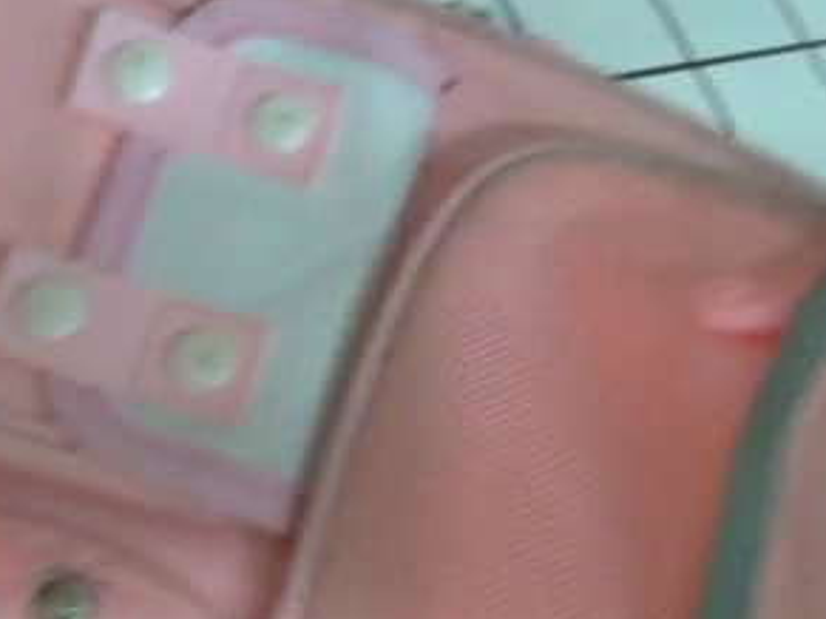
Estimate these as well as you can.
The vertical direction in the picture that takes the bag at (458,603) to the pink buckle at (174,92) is up.
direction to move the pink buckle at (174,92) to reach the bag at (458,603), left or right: right
